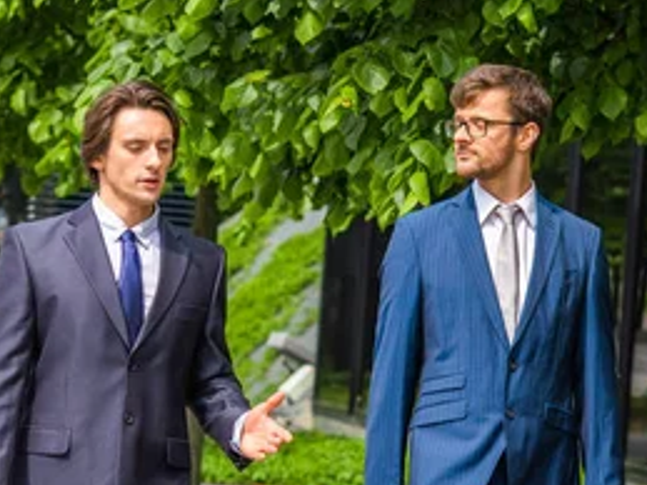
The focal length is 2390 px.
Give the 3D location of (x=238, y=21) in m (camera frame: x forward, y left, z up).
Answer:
(8.32, 0.30, 0.77)

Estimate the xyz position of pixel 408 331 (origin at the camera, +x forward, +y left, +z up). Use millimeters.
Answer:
(5600, -199, -208)

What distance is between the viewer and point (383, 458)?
18.2ft

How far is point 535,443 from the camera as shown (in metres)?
5.56

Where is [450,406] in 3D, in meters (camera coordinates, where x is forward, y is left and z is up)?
(5.59, -0.30, -0.38)

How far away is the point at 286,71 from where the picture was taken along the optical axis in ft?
26.8

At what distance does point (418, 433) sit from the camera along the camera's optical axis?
565cm

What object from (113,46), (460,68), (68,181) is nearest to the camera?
(460,68)

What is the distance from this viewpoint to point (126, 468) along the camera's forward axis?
18.1 feet

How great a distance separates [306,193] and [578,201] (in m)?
10.1

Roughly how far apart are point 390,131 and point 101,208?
6.11ft

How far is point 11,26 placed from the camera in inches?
504

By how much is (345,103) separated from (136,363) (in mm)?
1952

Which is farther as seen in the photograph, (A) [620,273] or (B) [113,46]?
(A) [620,273]

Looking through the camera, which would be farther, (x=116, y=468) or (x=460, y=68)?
(x=460, y=68)

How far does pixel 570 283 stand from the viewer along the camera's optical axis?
18.5ft

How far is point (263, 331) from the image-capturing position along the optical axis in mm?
24902

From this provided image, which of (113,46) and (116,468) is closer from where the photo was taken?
(116,468)

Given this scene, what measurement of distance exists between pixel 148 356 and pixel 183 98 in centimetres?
285

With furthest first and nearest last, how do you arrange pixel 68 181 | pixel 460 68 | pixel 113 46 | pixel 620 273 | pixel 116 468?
pixel 620 273
pixel 68 181
pixel 113 46
pixel 460 68
pixel 116 468

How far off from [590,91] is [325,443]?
12851 mm

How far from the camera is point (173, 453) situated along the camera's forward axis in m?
5.65

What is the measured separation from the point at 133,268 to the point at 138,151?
29cm
